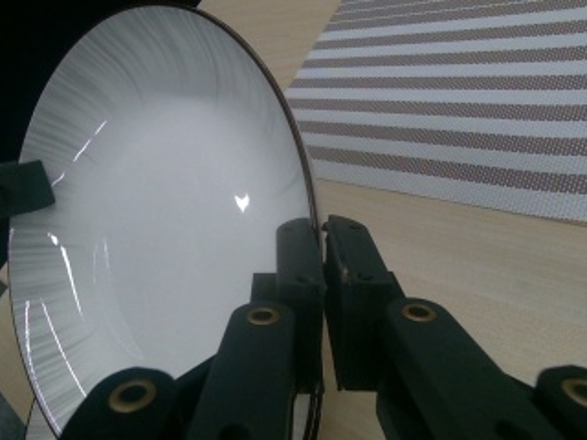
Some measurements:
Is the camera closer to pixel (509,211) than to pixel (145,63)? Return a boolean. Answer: False
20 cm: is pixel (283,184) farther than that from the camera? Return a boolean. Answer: False
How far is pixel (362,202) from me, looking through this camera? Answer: ~24.9 cm
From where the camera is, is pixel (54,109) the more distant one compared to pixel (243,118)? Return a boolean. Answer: True
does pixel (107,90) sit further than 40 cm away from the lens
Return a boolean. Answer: False
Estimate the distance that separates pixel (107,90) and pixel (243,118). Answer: ~7.4 cm
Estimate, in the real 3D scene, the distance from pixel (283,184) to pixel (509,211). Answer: ~12.9 cm
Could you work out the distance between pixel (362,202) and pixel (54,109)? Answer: ~17.5 cm
